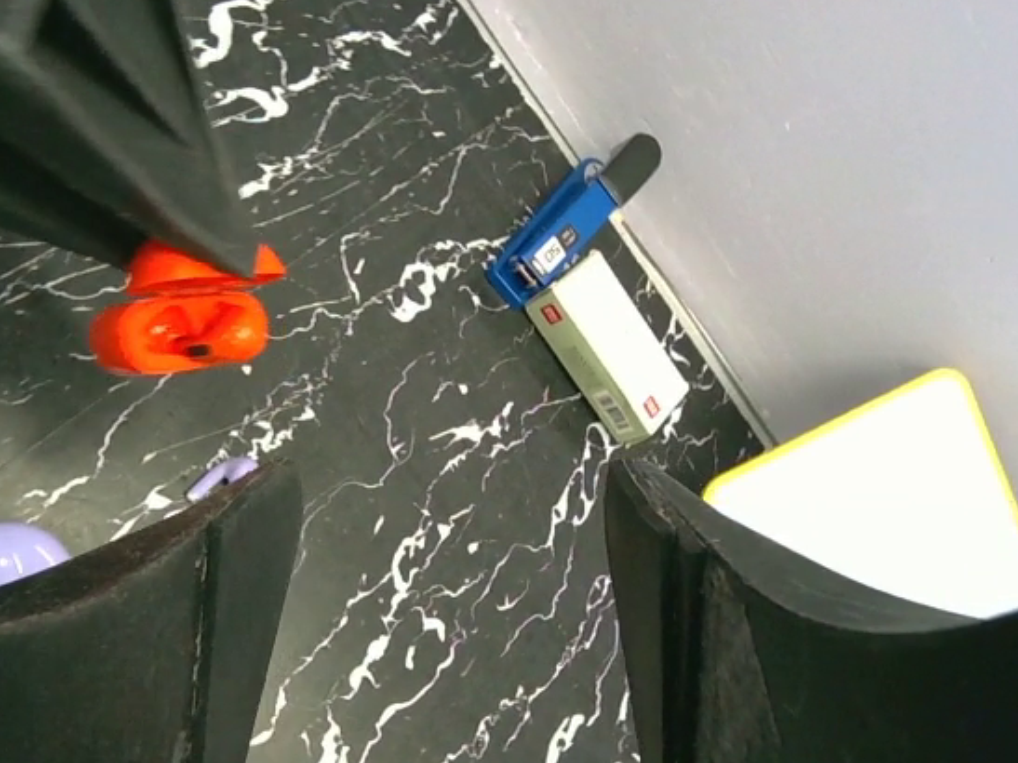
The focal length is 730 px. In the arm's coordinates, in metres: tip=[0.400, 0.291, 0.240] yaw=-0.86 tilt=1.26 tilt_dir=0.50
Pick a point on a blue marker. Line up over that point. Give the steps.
Blue marker: pixel (557, 242)
Where the gripper would land: (192, 556)
Gap right in the image ≈ 0.180 m
Gap up in the image ≈ 0.191 m
Image right, in the arm's axes = (cos(yaw), sin(yaw)) = (cos(-0.86), sin(-0.86)) = (0.652, -0.758)
Image up, in the arm's axes = (-sin(yaw), cos(yaw)) = (0.758, 0.652)
Move = gap right * image right + gap up * image up = 0.180 * (0.652, -0.758) + 0.191 * (0.758, 0.652) = (0.262, -0.012) m
Target = tip + move = (0.400, 0.291) + (0.262, -0.012) = (0.662, 0.279) m
Length of the move = sqrt(0.262^2 + (-0.012)^2) = 0.262 m
Lined up before moving (within 0.02 m)? 0.262 >= 0.02, so no
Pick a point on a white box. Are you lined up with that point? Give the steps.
White box: pixel (603, 360)
Where the gripper would land: (192, 556)
Gap right in the image ≈ 0.220 m
Gap up in the image ≈ 0.125 m
Image right, in the arm's axes = (cos(yaw), sin(yaw)) = (cos(-0.86), sin(-0.86)) = (0.652, -0.758)
Image up, in the arm's axes = (-sin(yaw), cos(yaw)) = (0.758, 0.652)
Move = gap right * image right + gap up * image up = 0.220 * (0.652, -0.758) + 0.125 * (0.758, 0.652) = (0.238, -0.085) m
Target = tip + move = (0.400, 0.291) + (0.238, -0.085) = (0.638, 0.206) m
Length of the move = sqrt(0.238^2 + (-0.085)^2) = 0.253 m
Lined up (within 0.02 m)? 0.253 >= 0.02, so no
